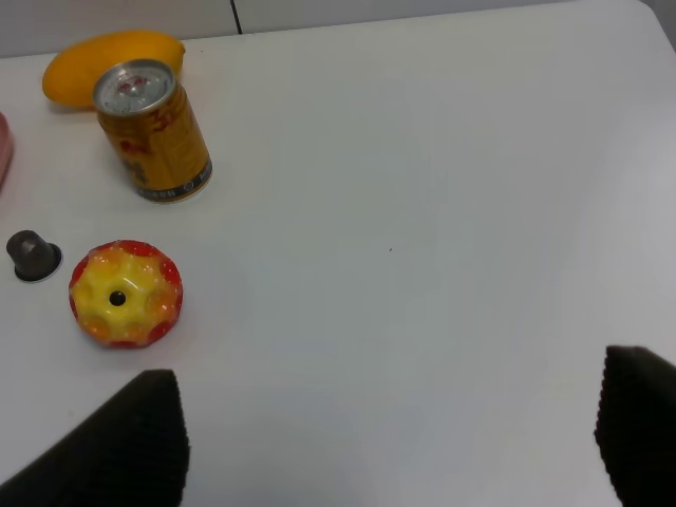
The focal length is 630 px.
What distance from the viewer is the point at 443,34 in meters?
0.62

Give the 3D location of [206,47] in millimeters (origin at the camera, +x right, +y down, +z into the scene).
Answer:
(-131, -214, 650)

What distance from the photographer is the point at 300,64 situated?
615 mm

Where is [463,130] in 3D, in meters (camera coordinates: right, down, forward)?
(0.107, -0.106, 0.535)

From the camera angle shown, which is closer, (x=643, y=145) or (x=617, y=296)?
(x=617, y=296)

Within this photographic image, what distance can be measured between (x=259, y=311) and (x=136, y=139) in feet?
0.49

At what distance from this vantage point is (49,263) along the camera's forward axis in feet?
1.56

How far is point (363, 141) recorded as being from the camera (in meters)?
0.54

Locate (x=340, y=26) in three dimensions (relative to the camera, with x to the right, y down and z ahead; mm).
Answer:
(5, -234, 649)

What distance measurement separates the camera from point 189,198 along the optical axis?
0.52 m

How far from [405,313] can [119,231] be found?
0.767ft

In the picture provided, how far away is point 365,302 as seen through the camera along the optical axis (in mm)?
435

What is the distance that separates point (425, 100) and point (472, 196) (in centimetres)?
12.3

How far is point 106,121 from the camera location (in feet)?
1.48

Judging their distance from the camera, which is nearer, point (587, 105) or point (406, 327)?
point (406, 327)

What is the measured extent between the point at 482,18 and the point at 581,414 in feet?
1.37

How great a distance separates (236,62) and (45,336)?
32.4 cm

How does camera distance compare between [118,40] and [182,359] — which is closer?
[182,359]

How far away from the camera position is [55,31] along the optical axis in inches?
25.59

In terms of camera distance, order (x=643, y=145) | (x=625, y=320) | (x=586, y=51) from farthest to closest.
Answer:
(x=586, y=51) > (x=643, y=145) > (x=625, y=320)

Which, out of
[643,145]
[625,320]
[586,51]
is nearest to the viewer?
[625,320]

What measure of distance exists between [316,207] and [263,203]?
0.142 feet

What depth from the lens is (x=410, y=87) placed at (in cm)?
57.8
